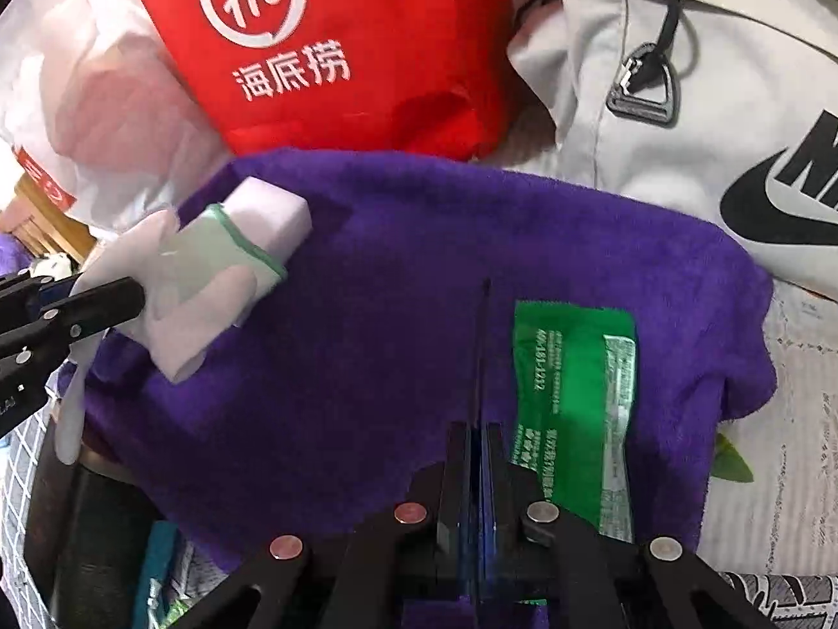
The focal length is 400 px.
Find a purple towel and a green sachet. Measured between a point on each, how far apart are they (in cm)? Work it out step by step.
Purple towel: pixel (311, 413), depth ≈ 17.0 cm
Green sachet: pixel (575, 357), depth ≈ 16.2 cm
Gap in the image plane ≈ 12.1 cm
Depth gap = 17.0 − 16.2 = 0.8 cm
Distance = √(gap in the image plane² + depth gap²) = √(12.1² + 0.8²) = 12.1 cm
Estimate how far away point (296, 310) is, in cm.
19.9
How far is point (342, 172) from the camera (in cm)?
21.5
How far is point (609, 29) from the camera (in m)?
0.139
